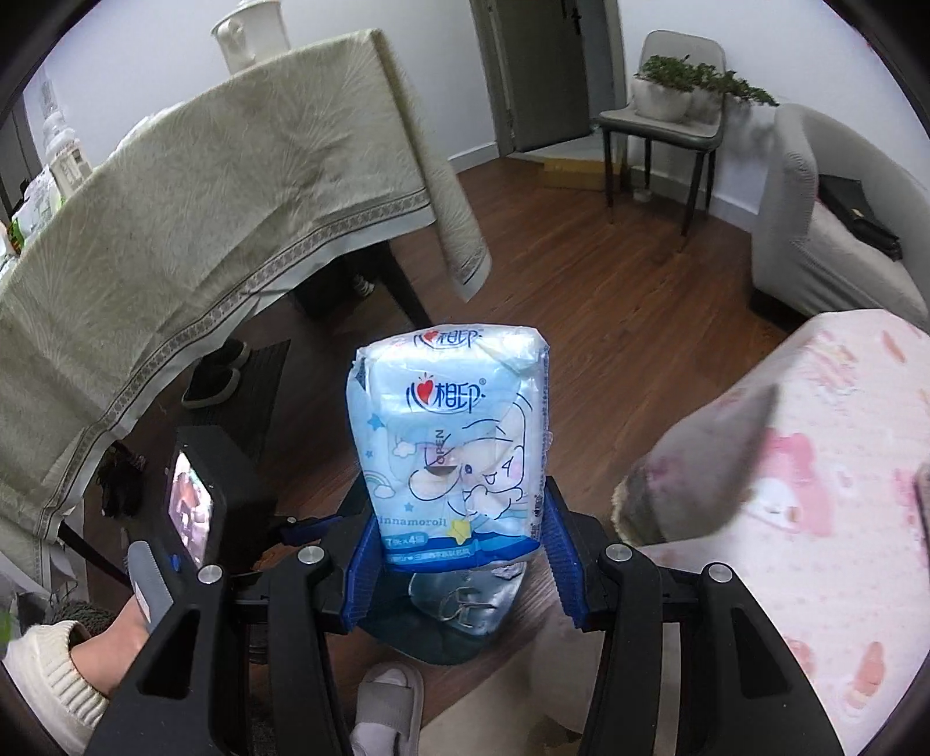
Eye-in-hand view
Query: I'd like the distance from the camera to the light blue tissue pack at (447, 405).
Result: Approximately 3.7 in.
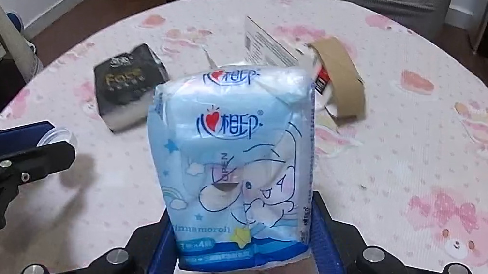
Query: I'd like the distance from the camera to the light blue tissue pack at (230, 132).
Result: Approximately 3.7 in.
